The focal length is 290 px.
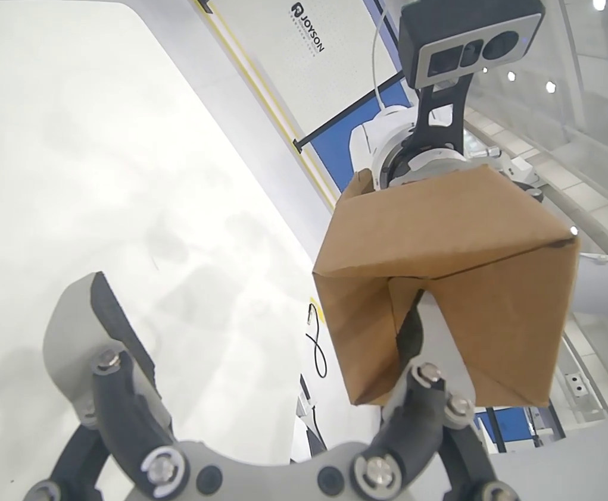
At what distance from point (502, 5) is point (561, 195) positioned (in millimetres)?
6144

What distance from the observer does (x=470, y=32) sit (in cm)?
15.4

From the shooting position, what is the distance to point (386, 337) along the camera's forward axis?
0.13 meters

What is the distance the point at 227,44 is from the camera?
8.447 ft

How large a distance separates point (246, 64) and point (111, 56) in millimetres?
2748

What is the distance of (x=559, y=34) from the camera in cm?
414.8

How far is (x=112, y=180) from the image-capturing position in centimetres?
29.0

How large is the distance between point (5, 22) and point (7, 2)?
0.108 ft

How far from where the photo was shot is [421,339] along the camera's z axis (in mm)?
99

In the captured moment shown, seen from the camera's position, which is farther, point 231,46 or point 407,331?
point 231,46

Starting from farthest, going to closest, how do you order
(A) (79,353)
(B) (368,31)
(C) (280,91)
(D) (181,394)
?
(C) (280,91), (B) (368,31), (D) (181,394), (A) (79,353)

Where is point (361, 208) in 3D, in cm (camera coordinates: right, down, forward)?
(2.7, -1.9, 14.0)

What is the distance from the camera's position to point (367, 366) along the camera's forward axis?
0.13 meters

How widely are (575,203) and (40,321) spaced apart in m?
6.27

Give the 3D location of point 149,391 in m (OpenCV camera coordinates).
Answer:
(-0.041, 0.037, 0.068)

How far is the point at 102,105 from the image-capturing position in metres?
0.32

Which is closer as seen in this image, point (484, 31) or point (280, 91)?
point (484, 31)

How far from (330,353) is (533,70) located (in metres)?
5.77

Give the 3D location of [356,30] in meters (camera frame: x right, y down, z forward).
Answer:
(0.426, -1.772, 2.448)

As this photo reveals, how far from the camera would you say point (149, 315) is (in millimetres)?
265

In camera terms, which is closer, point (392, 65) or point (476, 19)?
point (476, 19)

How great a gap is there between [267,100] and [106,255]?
2.92m

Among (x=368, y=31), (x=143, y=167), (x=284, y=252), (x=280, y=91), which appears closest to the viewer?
(x=143, y=167)
